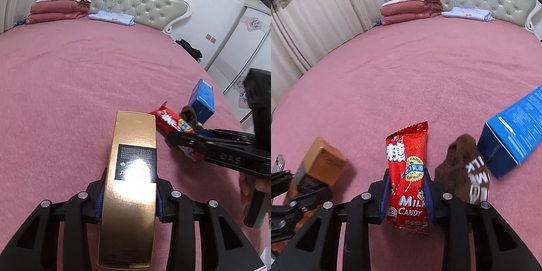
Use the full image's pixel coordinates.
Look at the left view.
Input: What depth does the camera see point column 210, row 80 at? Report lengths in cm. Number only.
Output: 56.1
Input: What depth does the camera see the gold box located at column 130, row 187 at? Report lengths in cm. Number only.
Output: 7.9
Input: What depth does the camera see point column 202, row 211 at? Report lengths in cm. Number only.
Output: 6.4
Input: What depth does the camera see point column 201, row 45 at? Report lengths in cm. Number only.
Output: 148.3
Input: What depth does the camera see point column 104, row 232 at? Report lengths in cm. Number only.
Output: 6.1
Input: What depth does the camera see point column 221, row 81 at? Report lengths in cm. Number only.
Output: 148.2
